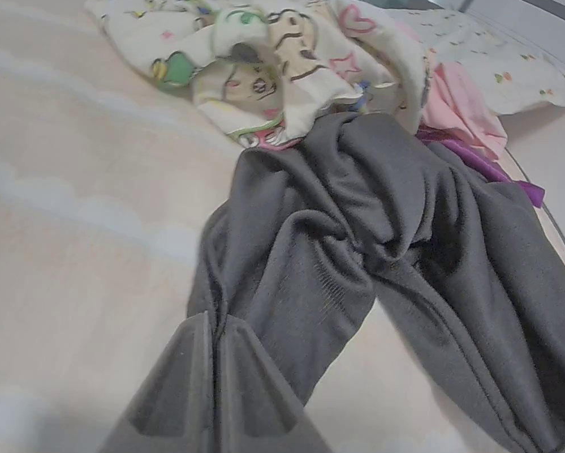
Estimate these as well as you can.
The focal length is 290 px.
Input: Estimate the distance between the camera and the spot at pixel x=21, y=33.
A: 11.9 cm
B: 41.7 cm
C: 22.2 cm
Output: A
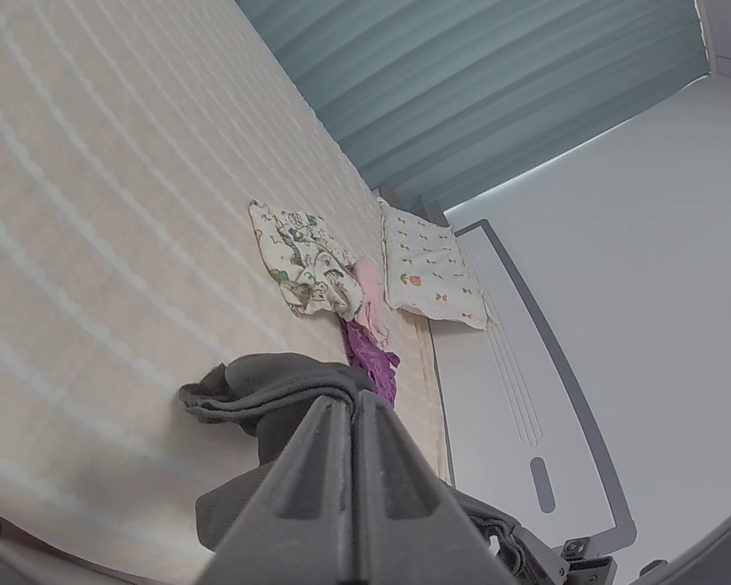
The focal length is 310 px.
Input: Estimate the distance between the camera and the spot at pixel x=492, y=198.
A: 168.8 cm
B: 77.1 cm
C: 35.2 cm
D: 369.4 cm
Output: A
